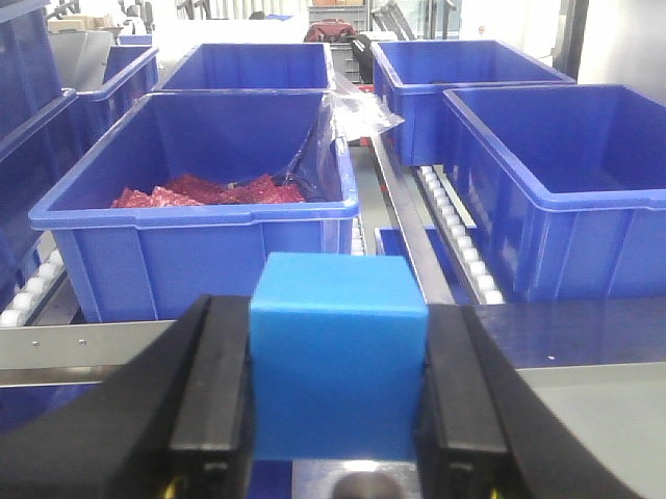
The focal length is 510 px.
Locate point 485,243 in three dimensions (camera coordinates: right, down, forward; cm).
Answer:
(24.4, 2.7, 76.4)

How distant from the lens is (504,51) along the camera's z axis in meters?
1.30

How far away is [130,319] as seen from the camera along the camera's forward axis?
632mm

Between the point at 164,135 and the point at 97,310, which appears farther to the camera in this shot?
the point at 164,135

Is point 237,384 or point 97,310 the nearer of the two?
point 237,384

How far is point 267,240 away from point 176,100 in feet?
1.57

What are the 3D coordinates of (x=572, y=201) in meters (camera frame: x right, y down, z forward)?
(0.269, -0.026, 0.552)

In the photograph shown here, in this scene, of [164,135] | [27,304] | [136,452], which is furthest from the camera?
[164,135]

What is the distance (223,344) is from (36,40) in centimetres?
90.3

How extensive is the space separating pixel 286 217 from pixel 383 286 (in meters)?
0.45

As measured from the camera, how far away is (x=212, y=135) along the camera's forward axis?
37.84 inches

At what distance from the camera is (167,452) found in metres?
0.08

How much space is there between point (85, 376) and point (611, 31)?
3.592 feet

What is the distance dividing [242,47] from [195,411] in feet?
4.45

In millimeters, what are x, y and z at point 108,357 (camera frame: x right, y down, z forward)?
(-265, 164, 644)

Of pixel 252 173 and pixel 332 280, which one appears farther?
pixel 252 173

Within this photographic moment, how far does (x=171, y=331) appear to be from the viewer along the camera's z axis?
0.333 feet

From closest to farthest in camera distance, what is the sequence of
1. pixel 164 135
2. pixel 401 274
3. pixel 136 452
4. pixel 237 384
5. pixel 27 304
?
pixel 136 452 → pixel 237 384 → pixel 401 274 → pixel 27 304 → pixel 164 135

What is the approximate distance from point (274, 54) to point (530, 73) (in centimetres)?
62.5

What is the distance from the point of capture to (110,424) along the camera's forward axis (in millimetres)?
72

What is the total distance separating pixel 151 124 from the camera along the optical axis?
0.90 meters

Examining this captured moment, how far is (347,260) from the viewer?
11.9cm

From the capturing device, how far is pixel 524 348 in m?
0.53
